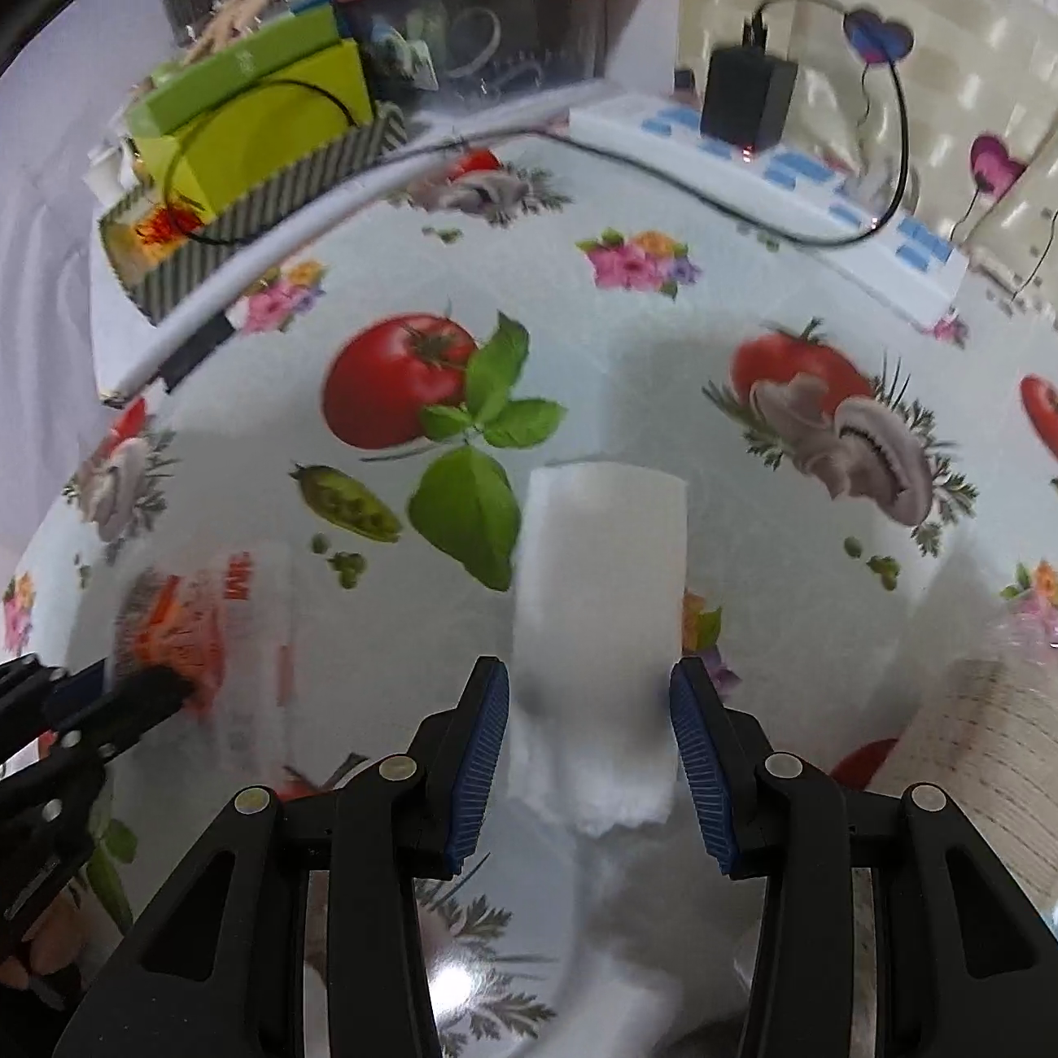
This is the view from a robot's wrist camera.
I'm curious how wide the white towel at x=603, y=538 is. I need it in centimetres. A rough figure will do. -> 5 cm wide.
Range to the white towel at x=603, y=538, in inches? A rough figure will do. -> That's 5 in.
